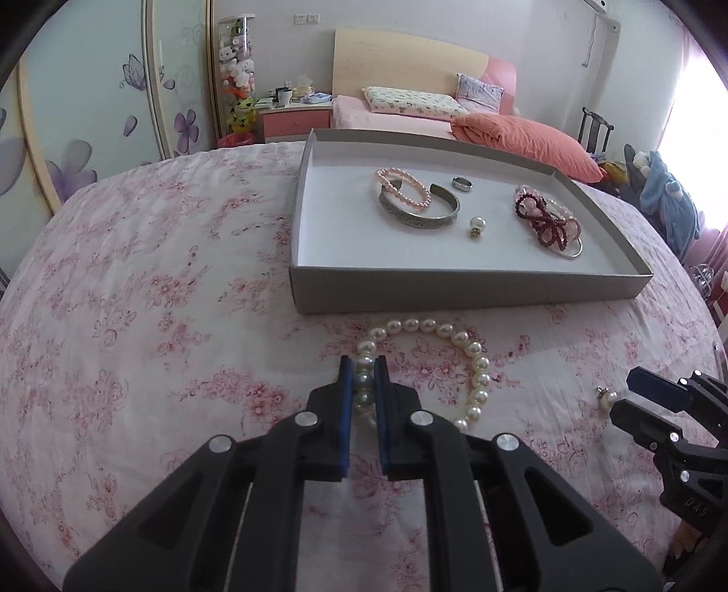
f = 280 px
pixel x=235, y=232 depth estimate (cm):
18.8
pixel x=124, y=306 depth (cm):
13.6
pixel x=331, y=459 depth (from camera) (cm):
6.6
farther from viewpoint pixel x=459, y=168 vs pixel x=191, y=117:
pixel x=191, y=117
distance from camera to pixel x=237, y=368 (cm):
12.4
camera range to pixel x=235, y=348 (cm):
13.1
